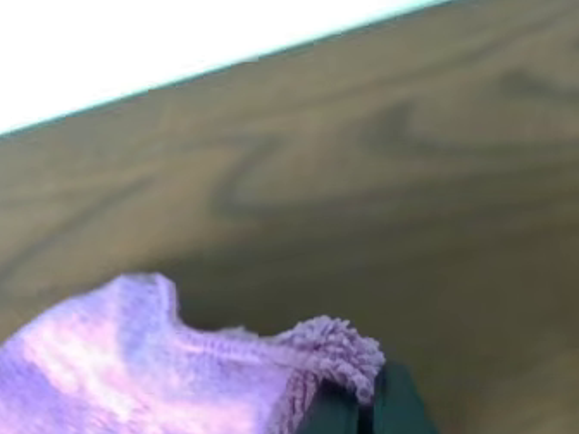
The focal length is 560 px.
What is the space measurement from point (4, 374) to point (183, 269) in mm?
87

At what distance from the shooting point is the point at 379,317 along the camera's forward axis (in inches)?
9.92

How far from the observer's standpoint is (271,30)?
1.101 feet

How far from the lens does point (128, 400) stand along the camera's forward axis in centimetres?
22.4

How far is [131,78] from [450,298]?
233 mm

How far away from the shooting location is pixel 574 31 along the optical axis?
28.7 centimetres

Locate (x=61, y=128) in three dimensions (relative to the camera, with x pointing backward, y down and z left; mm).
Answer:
(-360, -55, 138)

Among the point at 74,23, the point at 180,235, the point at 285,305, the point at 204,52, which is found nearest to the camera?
the point at 285,305

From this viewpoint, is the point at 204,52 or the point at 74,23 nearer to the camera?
the point at 74,23

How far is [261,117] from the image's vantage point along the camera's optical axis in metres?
0.321

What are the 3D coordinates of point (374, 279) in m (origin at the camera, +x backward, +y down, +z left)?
(-0.261, 0.029, -0.041)

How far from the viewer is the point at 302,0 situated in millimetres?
324

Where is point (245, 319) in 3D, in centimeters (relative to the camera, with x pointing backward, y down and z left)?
(-27.1, 4.8, 2.0)

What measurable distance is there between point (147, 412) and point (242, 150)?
0.482ft

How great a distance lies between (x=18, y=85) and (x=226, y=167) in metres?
0.140

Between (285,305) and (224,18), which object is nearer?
(285,305)

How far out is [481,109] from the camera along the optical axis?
28.3 centimetres

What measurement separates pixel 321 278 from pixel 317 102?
104 millimetres

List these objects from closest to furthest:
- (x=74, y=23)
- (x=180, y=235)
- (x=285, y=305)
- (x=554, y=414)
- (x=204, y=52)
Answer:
(x=554, y=414)
(x=285, y=305)
(x=180, y=235)
(x=74, y=23)
(x=204, y=52)

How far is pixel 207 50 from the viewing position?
34.4cm

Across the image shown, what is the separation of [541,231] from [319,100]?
5.53 inches

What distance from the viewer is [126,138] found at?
341 millimetres
